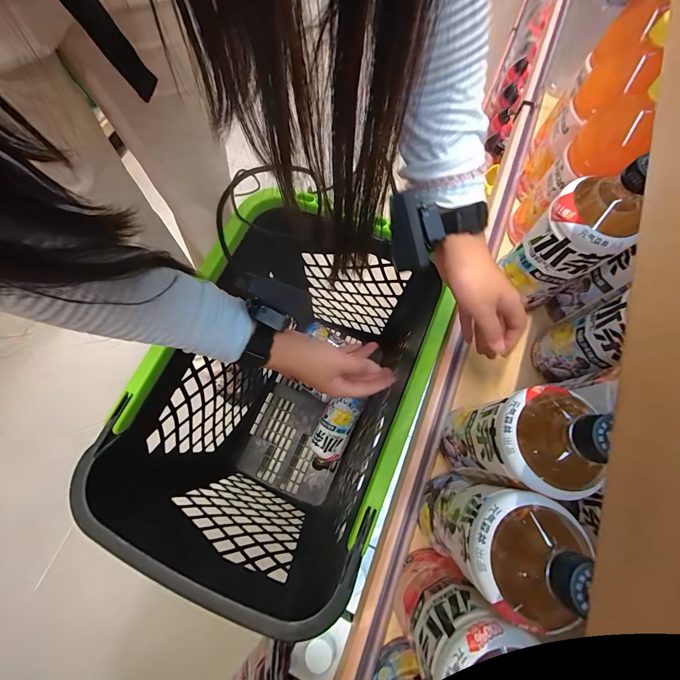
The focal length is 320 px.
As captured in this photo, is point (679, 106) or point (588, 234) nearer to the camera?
point (679, 106)

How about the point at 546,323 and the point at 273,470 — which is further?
the point at 273,470

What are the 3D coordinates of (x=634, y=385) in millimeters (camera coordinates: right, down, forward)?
(98, 15, 108)

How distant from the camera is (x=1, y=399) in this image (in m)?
1.07

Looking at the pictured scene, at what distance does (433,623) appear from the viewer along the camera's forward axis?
0.827 ft

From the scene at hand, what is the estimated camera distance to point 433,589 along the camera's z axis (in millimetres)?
288

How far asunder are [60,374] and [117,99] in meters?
1.14

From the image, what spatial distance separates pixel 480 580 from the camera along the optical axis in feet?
0.74

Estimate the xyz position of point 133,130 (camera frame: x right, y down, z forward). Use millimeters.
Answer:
(-294, -299, 462)

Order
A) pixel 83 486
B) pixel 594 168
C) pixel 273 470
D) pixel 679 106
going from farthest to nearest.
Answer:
pixel 273 470 → pixel 83 486 → pixel 594 168 → pixel 679 106

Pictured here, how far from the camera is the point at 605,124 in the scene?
0.37 meters

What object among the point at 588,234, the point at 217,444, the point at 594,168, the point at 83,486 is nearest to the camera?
the point at 588,234

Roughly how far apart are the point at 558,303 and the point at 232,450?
770 millimetres

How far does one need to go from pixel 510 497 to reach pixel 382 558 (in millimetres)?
219

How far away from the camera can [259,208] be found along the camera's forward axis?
1.765 ft

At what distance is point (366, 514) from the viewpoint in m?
0.40

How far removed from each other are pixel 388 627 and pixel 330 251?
569 mm

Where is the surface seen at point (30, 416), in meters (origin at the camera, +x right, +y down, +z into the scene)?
(-1.056, 0.259, 1.105)

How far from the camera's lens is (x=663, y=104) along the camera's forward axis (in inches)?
6.16

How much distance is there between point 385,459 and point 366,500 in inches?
2.20

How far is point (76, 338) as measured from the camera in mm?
1263

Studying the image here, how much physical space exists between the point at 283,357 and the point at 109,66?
0.45 metres

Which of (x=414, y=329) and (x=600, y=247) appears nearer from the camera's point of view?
(x=600, y=247)
